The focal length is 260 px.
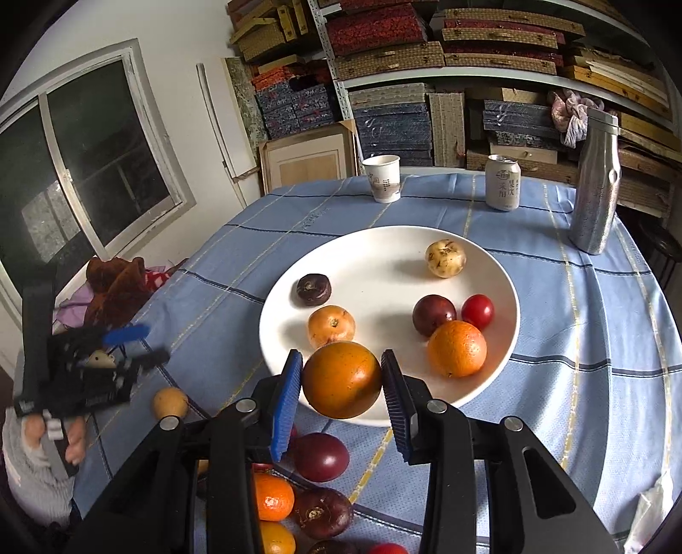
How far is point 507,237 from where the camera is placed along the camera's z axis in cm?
32.4

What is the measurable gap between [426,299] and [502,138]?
3.811 ft

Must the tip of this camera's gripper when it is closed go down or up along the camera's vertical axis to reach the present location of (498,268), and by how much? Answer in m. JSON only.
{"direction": "up", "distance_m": 0.060}

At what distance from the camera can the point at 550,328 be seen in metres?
0.202

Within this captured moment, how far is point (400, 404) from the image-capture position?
0.077 metres

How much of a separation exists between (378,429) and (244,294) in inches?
10.58

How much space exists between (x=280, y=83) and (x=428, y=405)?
1769 mm

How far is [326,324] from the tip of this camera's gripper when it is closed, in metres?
0.098

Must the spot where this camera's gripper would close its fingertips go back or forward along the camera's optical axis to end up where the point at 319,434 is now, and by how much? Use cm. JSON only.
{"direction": "forward", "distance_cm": 3.7}

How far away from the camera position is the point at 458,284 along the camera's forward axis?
10.65 inches

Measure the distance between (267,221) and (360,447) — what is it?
0.493 meters

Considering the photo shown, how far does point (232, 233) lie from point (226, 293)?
21.8 centimetres

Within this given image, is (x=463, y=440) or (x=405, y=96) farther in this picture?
(x=405, y=96)

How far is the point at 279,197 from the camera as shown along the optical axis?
650 mm

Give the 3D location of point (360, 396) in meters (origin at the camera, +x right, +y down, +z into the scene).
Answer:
(0.008, 0.043, 0.102)

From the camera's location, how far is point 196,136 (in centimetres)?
111.1

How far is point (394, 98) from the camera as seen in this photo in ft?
3.336

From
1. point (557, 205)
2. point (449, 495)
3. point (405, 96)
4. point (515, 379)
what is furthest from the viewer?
point (405, 96)

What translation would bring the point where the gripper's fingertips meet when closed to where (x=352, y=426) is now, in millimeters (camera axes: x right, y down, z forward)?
(7, 74, 64)

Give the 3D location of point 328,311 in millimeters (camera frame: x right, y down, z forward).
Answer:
(-12, 19, 233)

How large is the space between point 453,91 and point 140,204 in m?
1.702

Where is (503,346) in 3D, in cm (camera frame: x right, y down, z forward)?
(12.9, 4.5, 18.0)

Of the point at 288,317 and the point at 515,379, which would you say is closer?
the point at 515,379

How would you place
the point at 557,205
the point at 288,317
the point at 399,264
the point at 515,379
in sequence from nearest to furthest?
1. the point at 515,379
2. the point at 288,317
3. the point at 399,264
4. the point at 557,205

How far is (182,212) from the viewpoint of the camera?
119.2cm

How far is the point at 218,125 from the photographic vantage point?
3.886 ft

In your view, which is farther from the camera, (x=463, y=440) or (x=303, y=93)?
(x=303, y=93)
